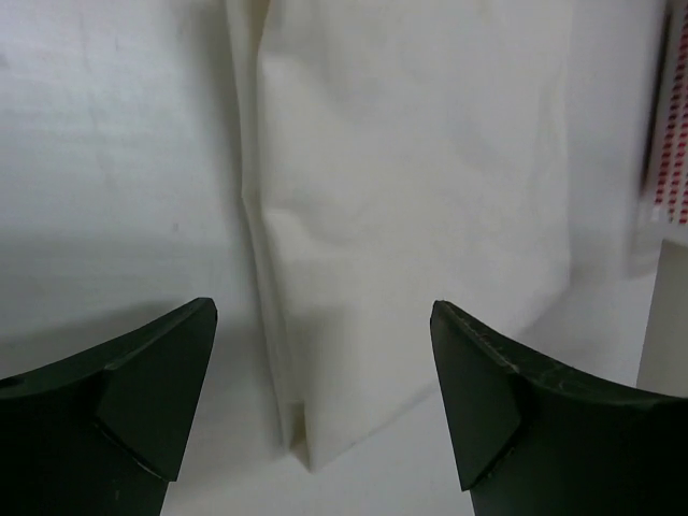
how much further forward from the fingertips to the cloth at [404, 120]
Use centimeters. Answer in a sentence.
Looking down the gripper's axis, the fingertips are behind the cloth by 12.7 cm.

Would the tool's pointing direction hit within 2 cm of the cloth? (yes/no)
no

